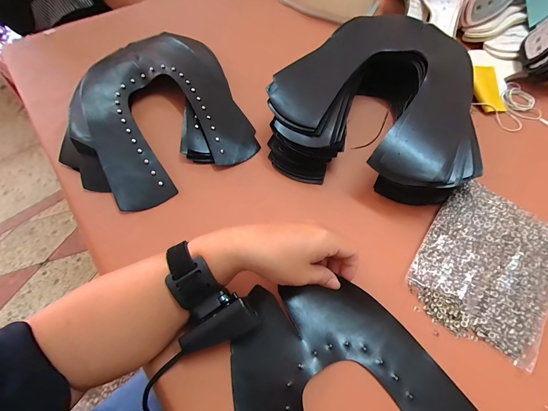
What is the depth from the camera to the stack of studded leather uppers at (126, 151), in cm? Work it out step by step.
Edges: (59, 161), (226, 76)
Physical span across the line of sight ≈ 29.6 cm
Apparent span = √((226 − 59)² + (161 − 76)²) = 187 px
Focal length ≈ 280 px
Depth = focal length × physical span ÷ apparent span = 280 × 29.6 ÷ 187 = 44.3 cm
